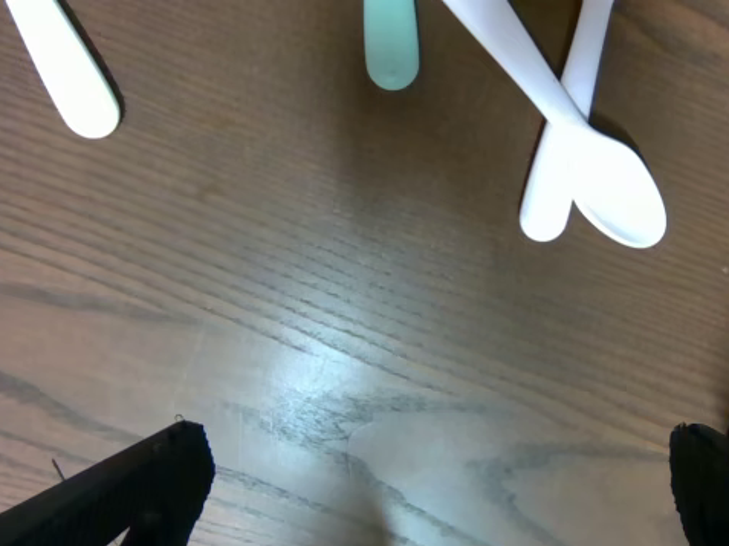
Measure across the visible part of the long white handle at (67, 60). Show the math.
True size ~ 2.3 cm
Opposite edges: (39, 77), (87, 50)
Apparent size = sqrt((87 - 39)**2 + (77 - 50)**2) = 55 px
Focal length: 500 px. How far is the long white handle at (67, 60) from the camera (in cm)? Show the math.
Depth = focal length * true size / apparent size = 500 * 2.3 / 55 = 20.9 cm
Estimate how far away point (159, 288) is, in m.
0.222
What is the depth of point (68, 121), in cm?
20.4
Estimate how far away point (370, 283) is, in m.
0.228
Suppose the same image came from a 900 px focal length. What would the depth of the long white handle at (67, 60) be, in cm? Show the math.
Depth = focal length * true size / apparent size = 900 * 2.3 / 55 = 37.6 cm
